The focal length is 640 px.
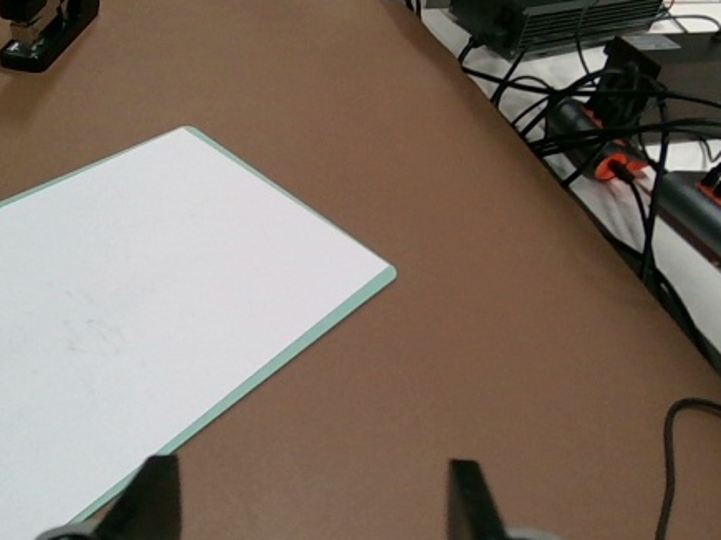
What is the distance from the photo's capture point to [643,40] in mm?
597

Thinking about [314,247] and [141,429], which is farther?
[314,247]

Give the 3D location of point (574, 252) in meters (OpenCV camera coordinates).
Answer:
(0.158, -0.013, 0.472)

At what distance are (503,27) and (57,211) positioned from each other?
1.629 feet

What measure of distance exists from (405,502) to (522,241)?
0.752 feet

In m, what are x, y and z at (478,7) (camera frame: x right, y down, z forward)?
(0.132, -0.294, 0.709)

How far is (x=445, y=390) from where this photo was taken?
0.37 meters

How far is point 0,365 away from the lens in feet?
1.10

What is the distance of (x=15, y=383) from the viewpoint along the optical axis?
32.9cm

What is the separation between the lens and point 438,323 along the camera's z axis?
0.40 metres

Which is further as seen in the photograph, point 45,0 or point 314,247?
point 45,0

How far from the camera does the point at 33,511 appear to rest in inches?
11.27

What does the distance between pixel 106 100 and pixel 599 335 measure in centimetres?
42.2

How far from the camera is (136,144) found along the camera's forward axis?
1.602ft

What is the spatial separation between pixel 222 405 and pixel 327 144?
0.844ft

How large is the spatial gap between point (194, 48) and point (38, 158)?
20.9 cm

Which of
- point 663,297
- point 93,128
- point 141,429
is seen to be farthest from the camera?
point 93,128

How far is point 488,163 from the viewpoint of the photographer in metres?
0.54

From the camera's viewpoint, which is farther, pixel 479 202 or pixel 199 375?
pixel 479 202

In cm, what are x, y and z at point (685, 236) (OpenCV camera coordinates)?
(26.4, -2.8, 51.7)

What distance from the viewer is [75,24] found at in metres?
0.59

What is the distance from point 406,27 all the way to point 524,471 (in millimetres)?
529

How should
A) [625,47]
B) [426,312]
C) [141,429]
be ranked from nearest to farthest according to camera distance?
[141,429] < [426,312] < [625,47]
